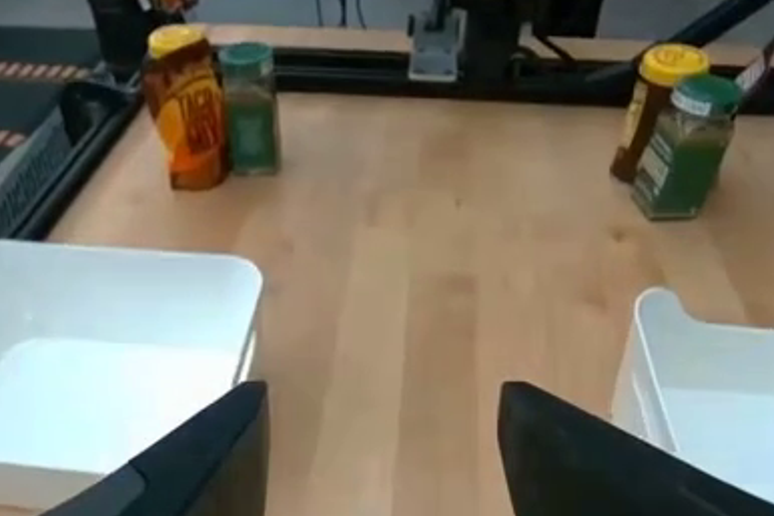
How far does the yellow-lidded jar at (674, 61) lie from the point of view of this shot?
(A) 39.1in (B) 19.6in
B
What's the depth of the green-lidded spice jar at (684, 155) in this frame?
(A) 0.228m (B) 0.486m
B
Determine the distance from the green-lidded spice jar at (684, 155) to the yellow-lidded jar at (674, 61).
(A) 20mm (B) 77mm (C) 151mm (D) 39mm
B
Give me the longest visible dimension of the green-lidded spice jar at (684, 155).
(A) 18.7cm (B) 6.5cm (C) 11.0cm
C
